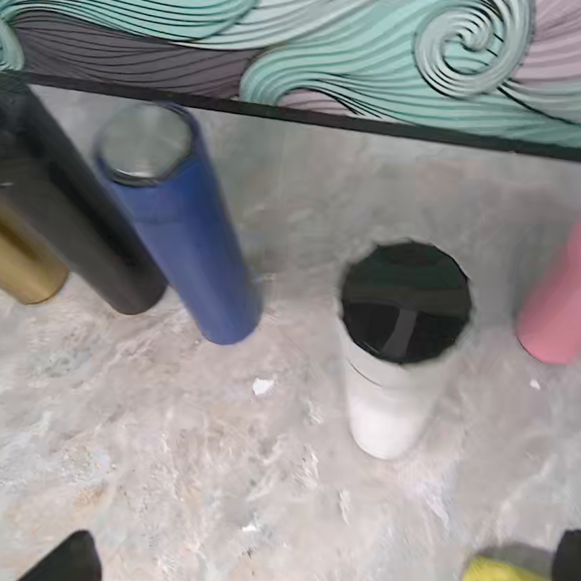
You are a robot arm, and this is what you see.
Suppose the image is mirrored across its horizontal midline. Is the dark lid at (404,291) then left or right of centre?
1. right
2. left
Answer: 1
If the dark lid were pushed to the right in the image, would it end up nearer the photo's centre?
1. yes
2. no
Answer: 2
